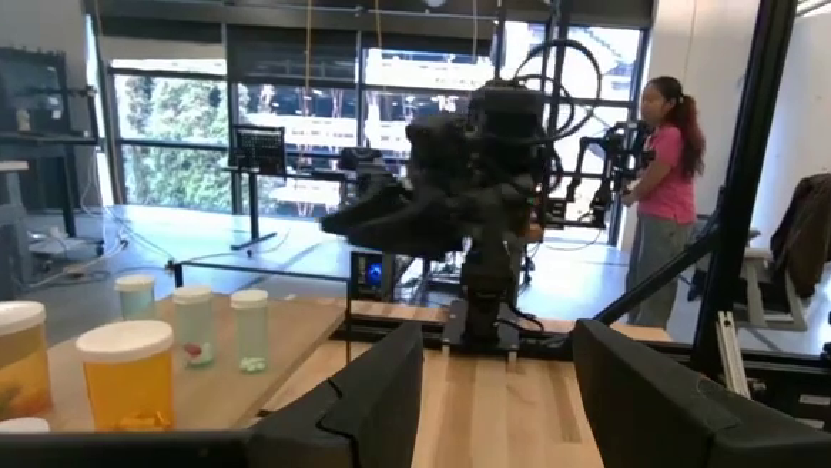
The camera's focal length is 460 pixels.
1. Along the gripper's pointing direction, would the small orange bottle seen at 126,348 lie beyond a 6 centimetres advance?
yes
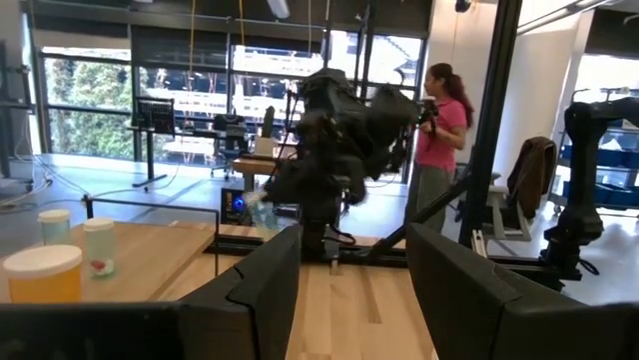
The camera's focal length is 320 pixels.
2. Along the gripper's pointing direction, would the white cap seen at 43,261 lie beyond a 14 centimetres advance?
no
